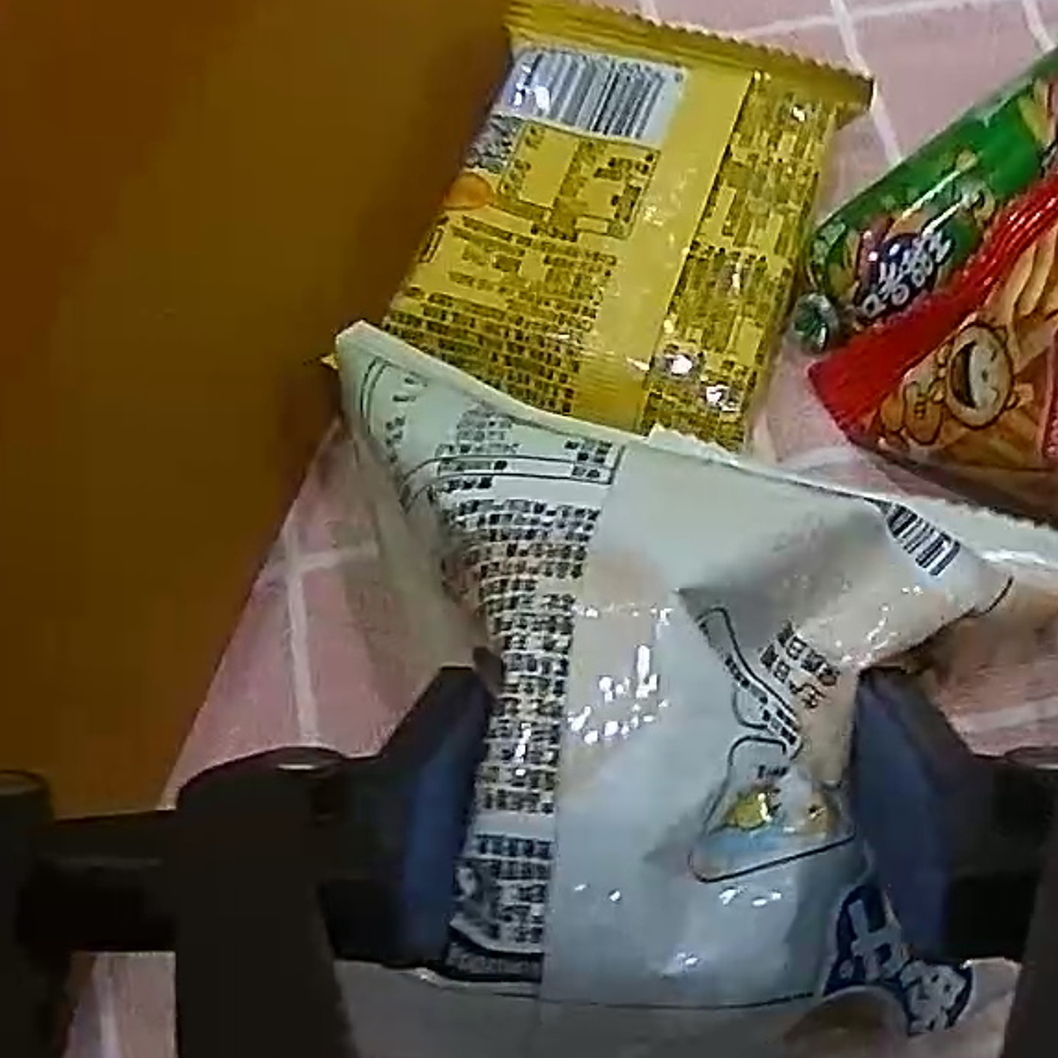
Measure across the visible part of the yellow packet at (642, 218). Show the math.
True size ≈ 5.7 cm
Edge pixels: (468, 153), (797, 277)
Size in the image = √((797 − 468)² + (277 − 153)²) = 352 px
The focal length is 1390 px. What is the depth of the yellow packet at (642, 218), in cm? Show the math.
Distance from the camera = focal length × true size ÷ size in the image = 1390 × 5.7 ÷ 352 = 22.5 cm
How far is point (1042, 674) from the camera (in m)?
0.193
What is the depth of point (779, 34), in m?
0.256
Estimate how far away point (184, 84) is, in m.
0.150
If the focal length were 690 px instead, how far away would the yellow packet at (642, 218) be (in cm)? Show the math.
Distance from the camera = focal length × true size ÷ size in the image = 690 × 5.7 ÷ 352 = 11.2 cm
